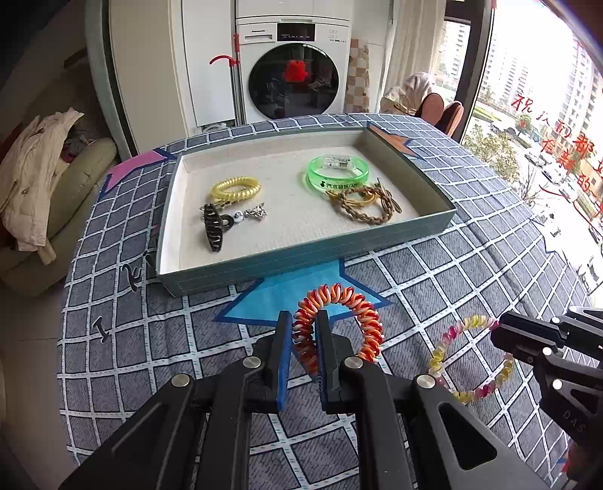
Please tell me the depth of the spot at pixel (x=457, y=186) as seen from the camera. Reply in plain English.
The spot at pixel (x=457, y=186) sits 301 mm from the camera.

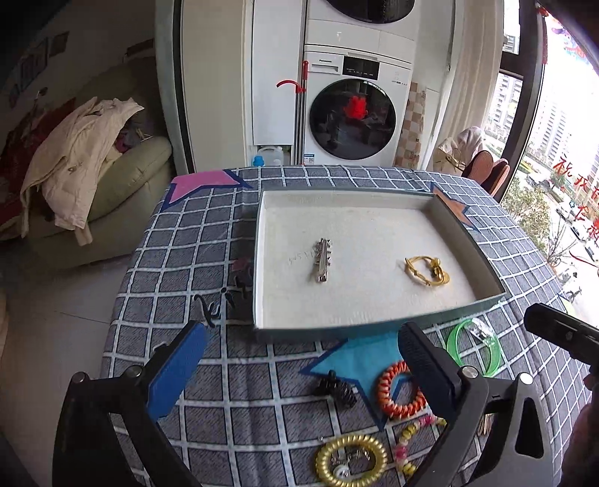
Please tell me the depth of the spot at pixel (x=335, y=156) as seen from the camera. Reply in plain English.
The spot at pixel (x=335, y=156) sits 1254 mm from the camera.

